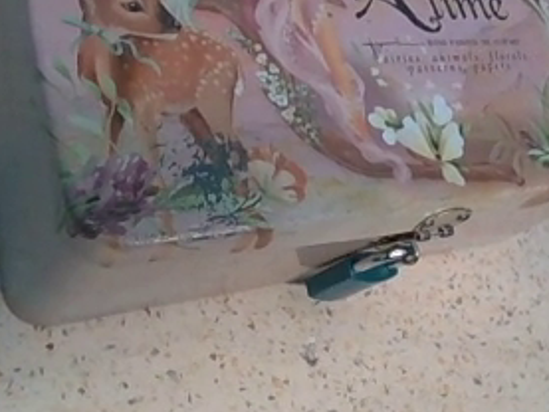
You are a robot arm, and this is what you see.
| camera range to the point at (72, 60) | 19.2 centimetres. |
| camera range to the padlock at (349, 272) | 27.2 centimetres. |
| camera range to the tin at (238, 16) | 22.5 centimetres. |
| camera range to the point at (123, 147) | 18.9 centimetres. |
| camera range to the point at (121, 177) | 18.6 centimetres. |
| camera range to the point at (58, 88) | 18.7 centimetres. |
